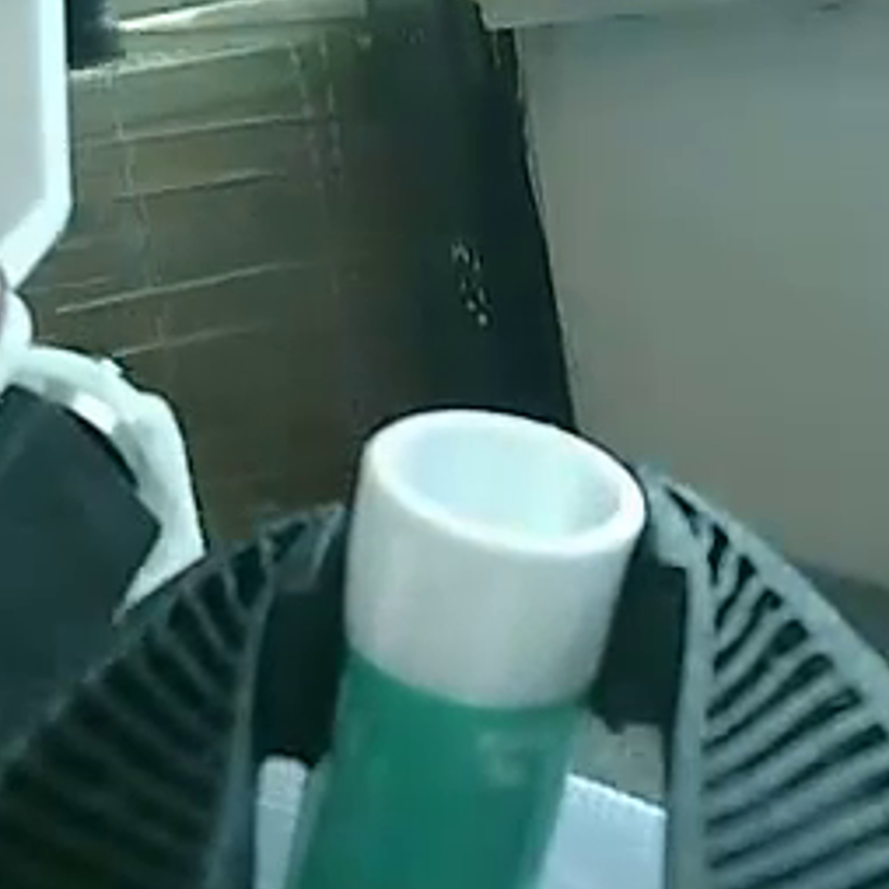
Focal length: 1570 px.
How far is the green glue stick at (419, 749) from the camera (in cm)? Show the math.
Real size ~ 1.8 cm
Edges: (332, 732), (566, 779)
Size in pixels = sqrt((566 - 332)**2 + (779 - 732)**2) = 239 px
Distance = focal length * real size / size in pixels = 1570 * 1.8 / 239 = 11.8 cm
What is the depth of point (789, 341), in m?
0.645
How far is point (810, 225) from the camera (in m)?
0.620
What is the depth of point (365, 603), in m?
0.117
